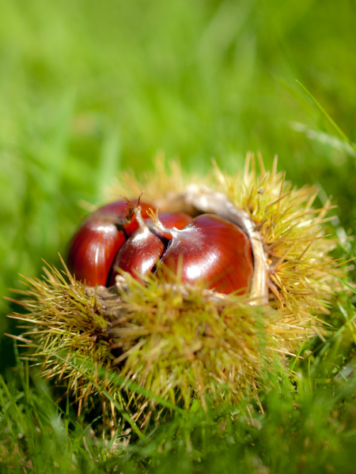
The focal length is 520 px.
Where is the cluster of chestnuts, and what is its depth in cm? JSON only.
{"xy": [161, 247], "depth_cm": 16.3}
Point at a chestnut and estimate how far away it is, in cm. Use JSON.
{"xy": [211, 254], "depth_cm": 15.7}
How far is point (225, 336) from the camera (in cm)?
14.4
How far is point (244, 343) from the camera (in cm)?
14.7
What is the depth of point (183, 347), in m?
0.140
